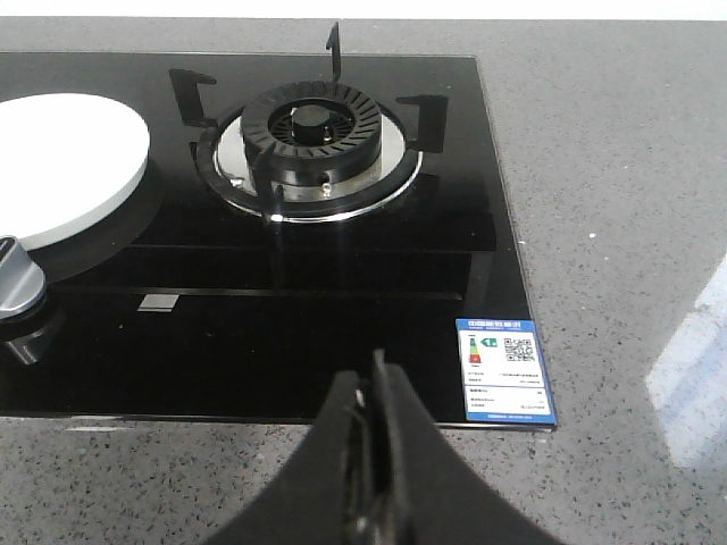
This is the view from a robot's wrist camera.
which is nearer, point (474, 523) or point (709, 391)
point (474, 523)
Estimate depth: point (187, 348). [mm]
326
Camera distance of point (281, 300)? [mm]
350
camera to point (607, 59) distance pls
[mm]
576
Quick one: depth of point (385, 375)? [mm]
107
What's the distance to point (236, 239) from the camera position? [mm]
388
Can you estimate how far point (281, 300) is from point (709, 391)? [mm]
251
